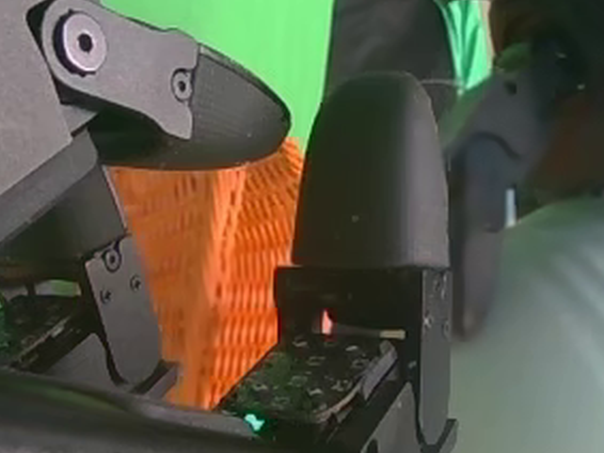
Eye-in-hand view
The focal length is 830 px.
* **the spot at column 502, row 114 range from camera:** 250 millimetres
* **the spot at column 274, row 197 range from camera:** 512 millimetres
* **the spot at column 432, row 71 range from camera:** 1203 millimetres
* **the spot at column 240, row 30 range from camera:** 641 millimetres
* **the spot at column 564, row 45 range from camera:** 260 millimetres
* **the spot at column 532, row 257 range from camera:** 244 millimetres
